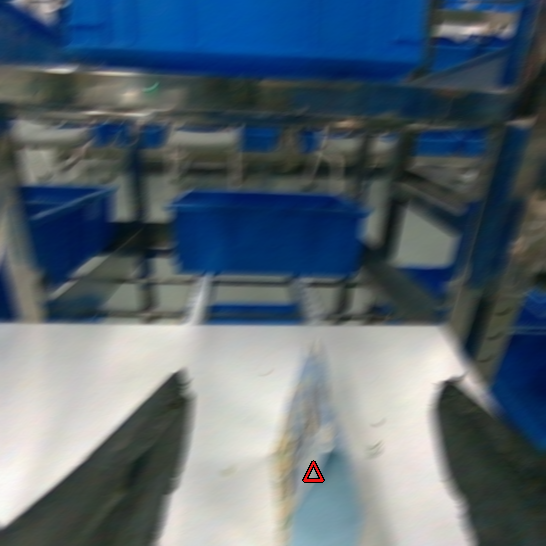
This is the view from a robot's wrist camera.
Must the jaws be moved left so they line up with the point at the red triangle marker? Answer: No.
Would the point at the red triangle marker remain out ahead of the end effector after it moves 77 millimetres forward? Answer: Yes.
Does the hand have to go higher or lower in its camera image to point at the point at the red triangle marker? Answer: Down.
